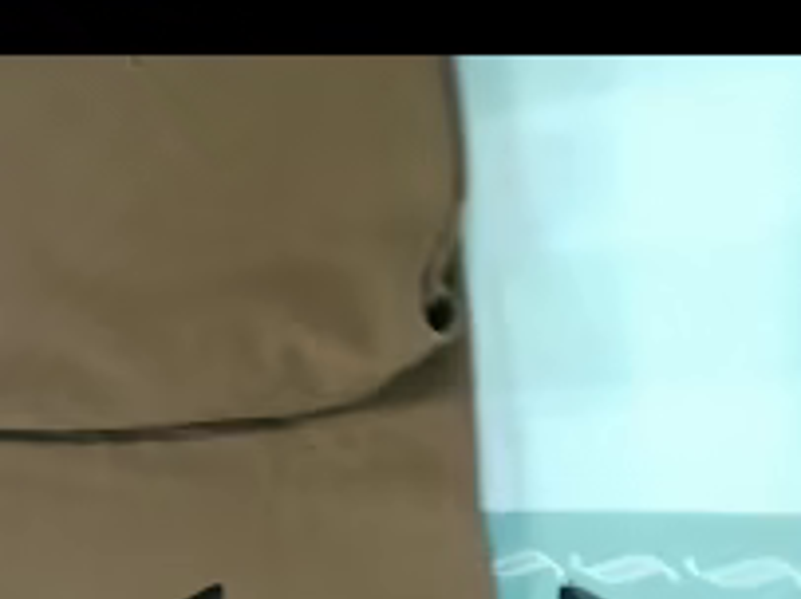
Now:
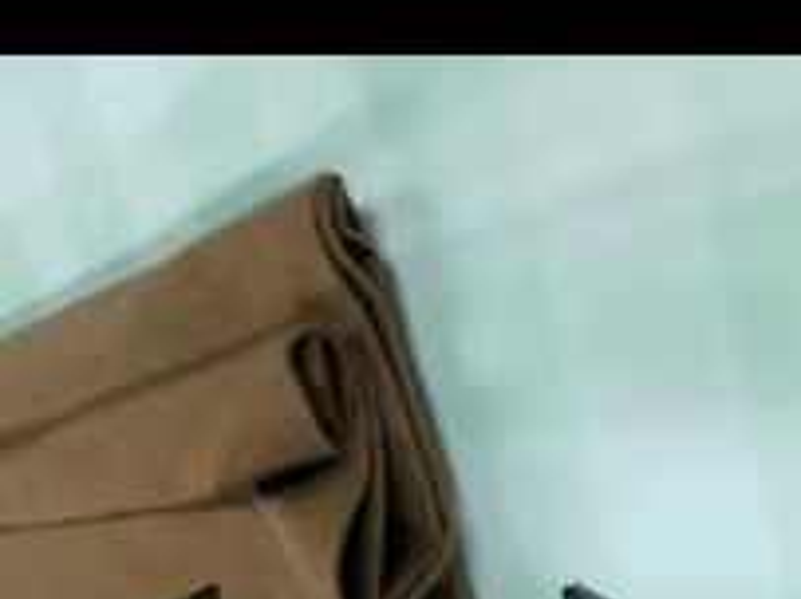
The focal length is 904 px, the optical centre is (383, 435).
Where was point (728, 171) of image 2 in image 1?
out of view
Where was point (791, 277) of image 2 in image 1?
out of view
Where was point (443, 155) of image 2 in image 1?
out of view
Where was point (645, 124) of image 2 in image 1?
out of view
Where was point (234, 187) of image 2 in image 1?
out of view
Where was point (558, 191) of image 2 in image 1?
out of view
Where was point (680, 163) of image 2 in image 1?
out of view
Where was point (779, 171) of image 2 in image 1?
out of view
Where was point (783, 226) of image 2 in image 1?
out of view
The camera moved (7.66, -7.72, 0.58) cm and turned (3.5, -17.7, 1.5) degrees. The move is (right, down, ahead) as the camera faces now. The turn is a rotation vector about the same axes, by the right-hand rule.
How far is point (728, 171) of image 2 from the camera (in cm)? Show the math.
Same point in image 1: out of view, so can't triangulate
Depth by eye ~ 18.2 cm
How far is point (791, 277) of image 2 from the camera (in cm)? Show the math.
Same point in image 1: out of view, so can't triangulate
Depth by eye ~ 18.1 cm
